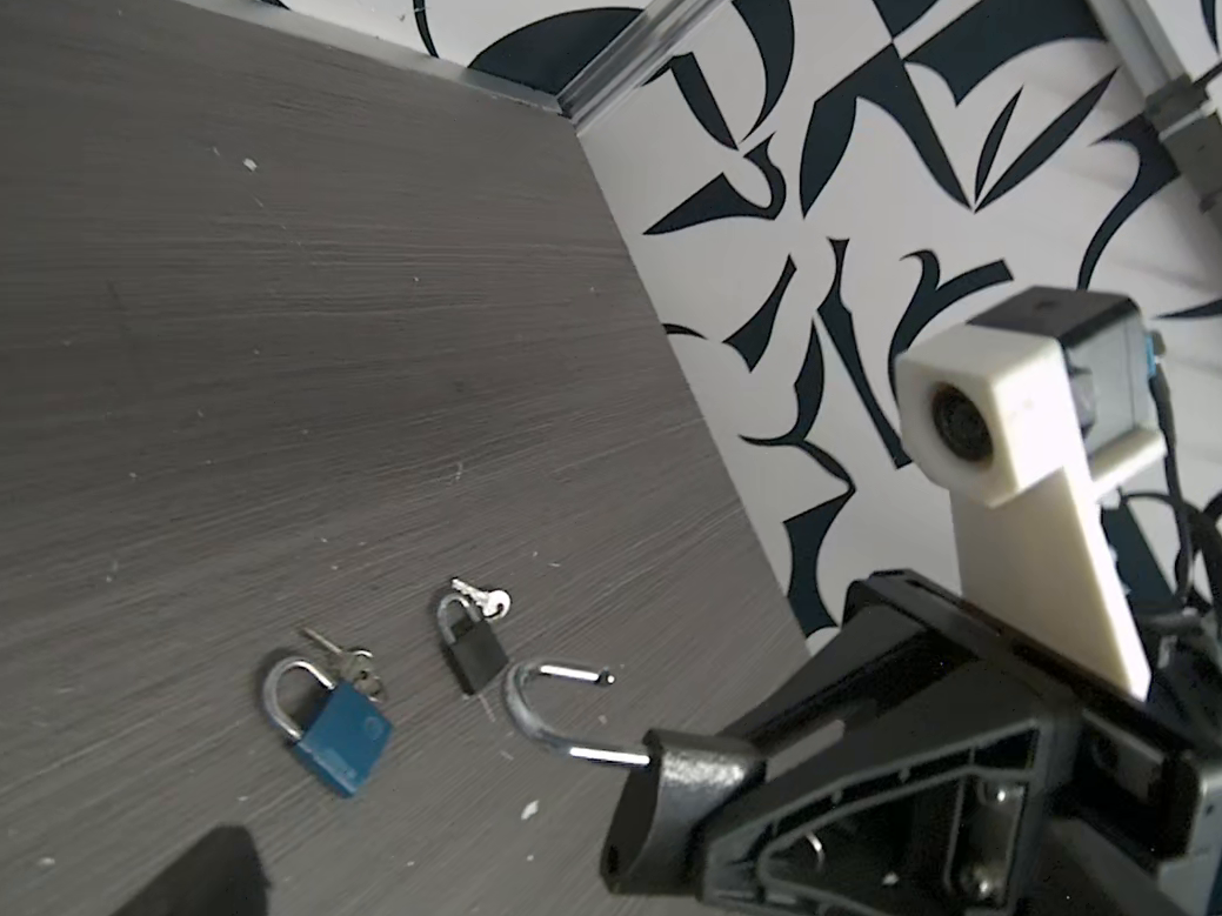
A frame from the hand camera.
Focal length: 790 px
(1) From the camera's view, which side of the dark padlock at 700,773 should I push, right or left, to slide it toward the silver key at 347,660?
Solution: Right
(2) If the camera faces along -z, as in OpenGL, which would have the larger z coordinate, the dark padlock at 700,773 or the silver key at 347,660?
Solution: The dark padlock
(3) If the dark padlock at 700,773 stays put and the silver key at 347,660 is nudged so they touch, which way is the silver key at 347,660 nudged, right or left, as the camera sees it?
Solution: Right
(4) Looking at this photo's reflection in a mirror, which side of the picture is the blue padlock at 347,739 on, right or left?
Solution: Right
